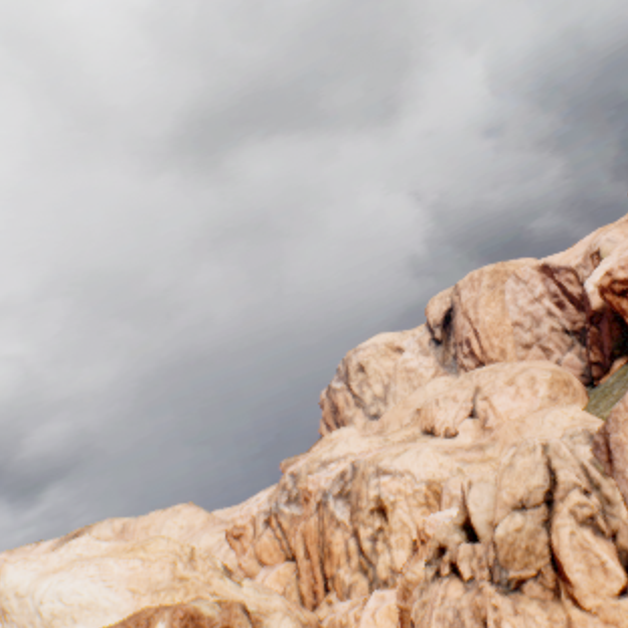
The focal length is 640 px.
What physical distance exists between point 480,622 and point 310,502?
198ft

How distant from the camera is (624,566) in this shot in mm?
22892

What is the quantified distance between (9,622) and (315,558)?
95.0 ft

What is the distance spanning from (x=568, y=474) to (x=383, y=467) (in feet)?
164

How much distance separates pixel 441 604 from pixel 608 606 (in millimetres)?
6671

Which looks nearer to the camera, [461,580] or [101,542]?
[461,580]

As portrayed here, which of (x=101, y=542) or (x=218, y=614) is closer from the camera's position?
(x=218, y=614)

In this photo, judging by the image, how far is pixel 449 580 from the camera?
2721cm

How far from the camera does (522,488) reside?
2511 centimetres

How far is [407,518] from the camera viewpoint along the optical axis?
2749 inches

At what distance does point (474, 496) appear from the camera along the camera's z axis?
1135 inches

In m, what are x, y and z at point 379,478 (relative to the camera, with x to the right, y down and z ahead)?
(7.71, 16.71, 72.88)

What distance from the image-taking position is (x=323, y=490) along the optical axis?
3204 inches

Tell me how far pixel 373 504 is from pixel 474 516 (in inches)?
1769

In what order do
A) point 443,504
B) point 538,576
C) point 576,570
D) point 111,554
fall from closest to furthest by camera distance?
point 576,570
point 538,576
point 111,554
point 443,504

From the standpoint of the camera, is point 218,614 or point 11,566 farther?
point 11,566

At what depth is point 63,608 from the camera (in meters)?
58.0

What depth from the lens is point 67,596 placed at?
58.2 m

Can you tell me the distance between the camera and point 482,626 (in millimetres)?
25168

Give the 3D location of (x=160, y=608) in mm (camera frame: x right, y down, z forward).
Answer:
(-9736, 19448, 51770)

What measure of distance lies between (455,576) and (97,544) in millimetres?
45029

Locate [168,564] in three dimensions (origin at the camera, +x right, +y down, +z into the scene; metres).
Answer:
(-10.92, 19.44, 60.35)

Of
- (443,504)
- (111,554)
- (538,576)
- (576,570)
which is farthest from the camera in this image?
(443,504)
